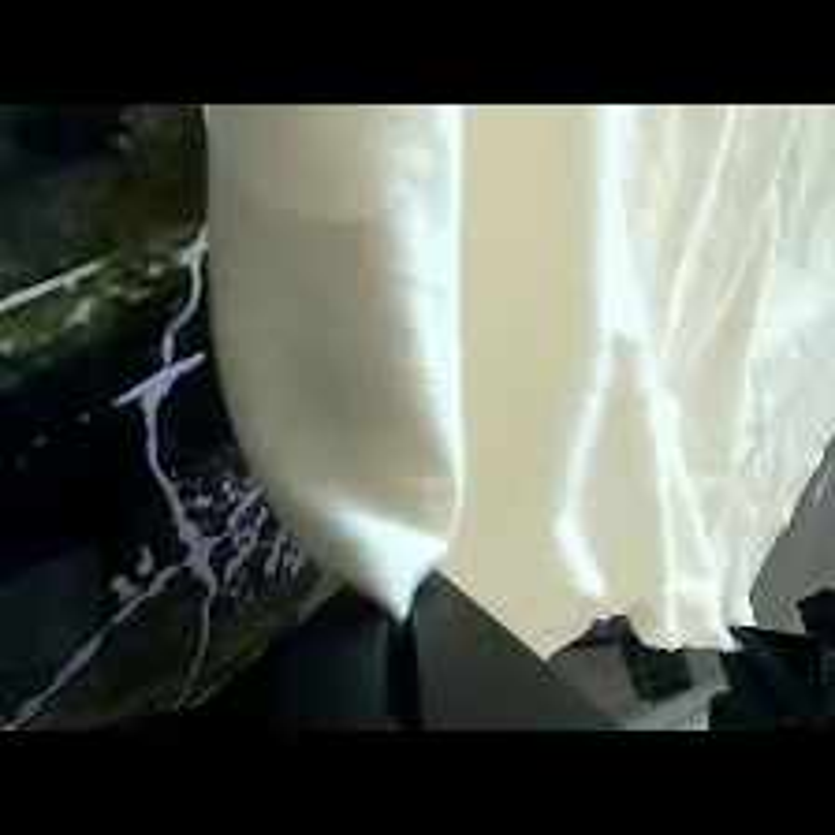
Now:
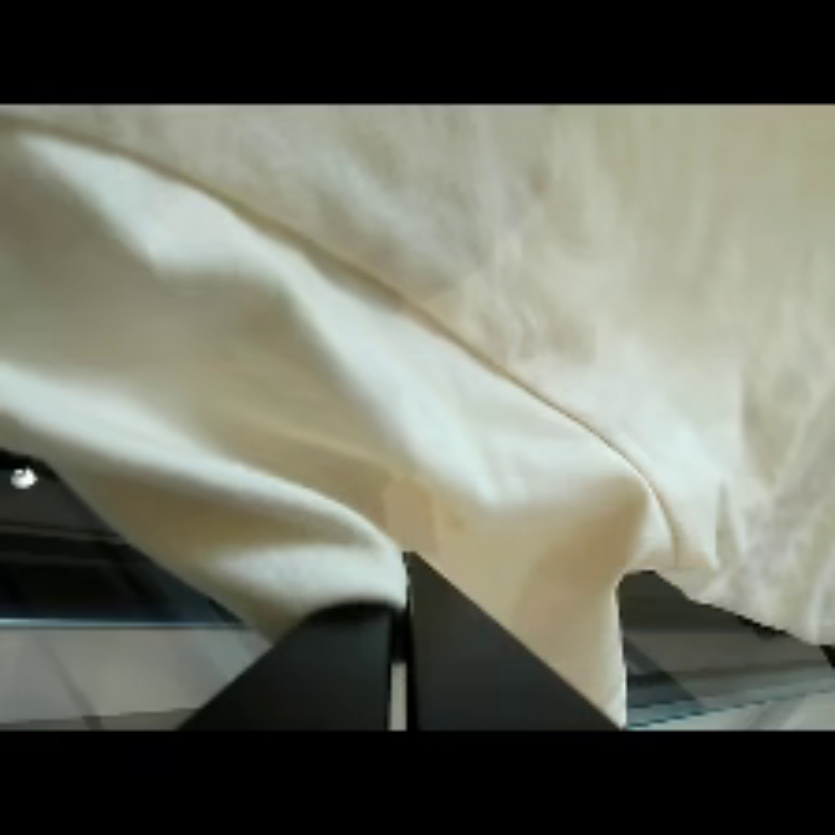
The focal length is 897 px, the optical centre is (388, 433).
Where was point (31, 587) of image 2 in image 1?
on the gripper
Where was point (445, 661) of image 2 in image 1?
on the gripper
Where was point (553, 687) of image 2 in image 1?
on the gripper
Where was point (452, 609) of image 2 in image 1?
on the gripper
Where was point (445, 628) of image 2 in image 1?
on the gripper
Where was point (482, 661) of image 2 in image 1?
on the gripper
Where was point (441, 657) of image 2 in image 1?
on the gripper
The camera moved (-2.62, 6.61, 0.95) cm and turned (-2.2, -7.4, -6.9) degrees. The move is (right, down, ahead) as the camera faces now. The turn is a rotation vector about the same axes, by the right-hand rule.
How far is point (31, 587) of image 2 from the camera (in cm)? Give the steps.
In image 1: it moves with the camera, so can't triangulate
Depth ≈ 13.0 cm
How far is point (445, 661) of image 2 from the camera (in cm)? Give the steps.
In image 1: it moves with the camera, so can't triangulate
Depth ≈ 11.9 cm
